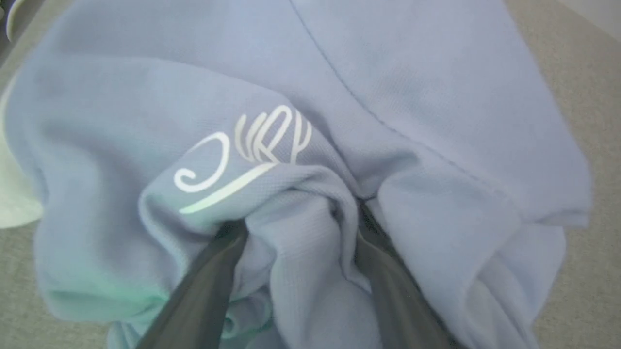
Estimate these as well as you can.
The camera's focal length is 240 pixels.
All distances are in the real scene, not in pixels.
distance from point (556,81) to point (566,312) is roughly 16 centimeters
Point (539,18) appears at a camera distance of 19 centimeters.
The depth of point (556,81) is 17 centimeters.
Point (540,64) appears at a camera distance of 17 centimeters.
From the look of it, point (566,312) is 13 centimeters from the camera.
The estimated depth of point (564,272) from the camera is 13 centimeters.
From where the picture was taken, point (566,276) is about 13 centimeters away.
